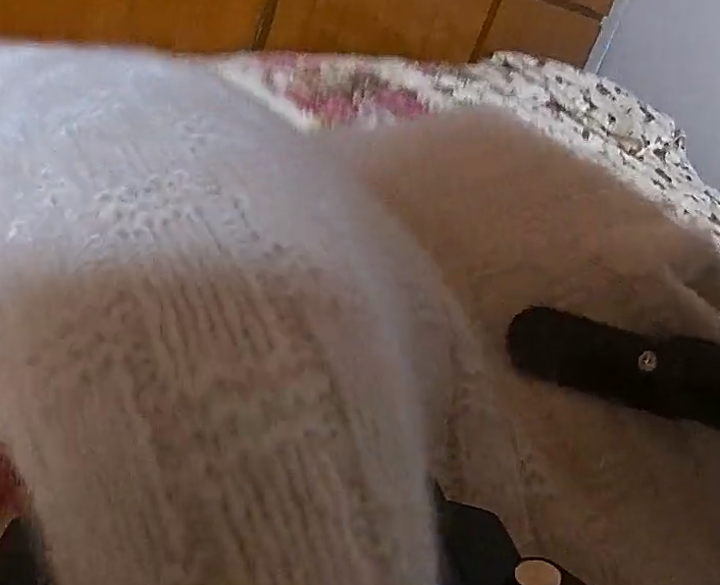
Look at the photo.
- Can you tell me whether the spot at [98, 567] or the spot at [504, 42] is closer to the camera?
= spot at [98, 567]
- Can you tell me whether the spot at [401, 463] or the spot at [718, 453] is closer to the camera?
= spot at [401, 463]
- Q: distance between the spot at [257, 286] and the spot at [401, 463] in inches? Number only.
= 1.3
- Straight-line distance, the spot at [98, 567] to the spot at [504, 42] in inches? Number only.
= 35.8
